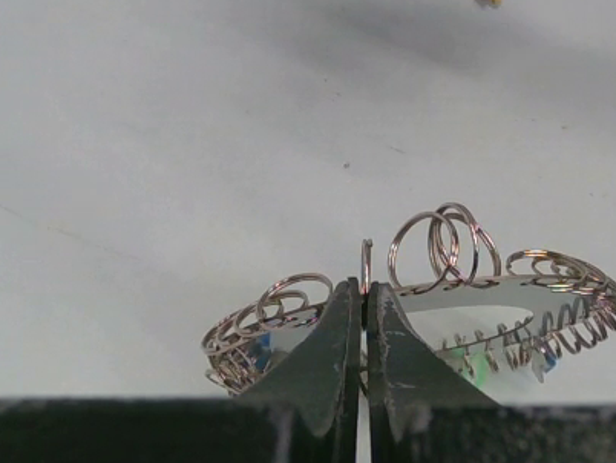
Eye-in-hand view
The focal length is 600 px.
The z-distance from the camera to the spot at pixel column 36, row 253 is 0.432 meters.
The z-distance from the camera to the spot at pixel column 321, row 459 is 0.047 meters.
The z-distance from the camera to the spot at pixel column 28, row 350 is 0.405 meters.
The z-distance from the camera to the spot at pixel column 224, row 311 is 0.385 meters.
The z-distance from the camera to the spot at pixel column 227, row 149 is 0.431 meters.
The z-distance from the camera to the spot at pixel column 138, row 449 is 0.034 meters.
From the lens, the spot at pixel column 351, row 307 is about 0.124 meters away.
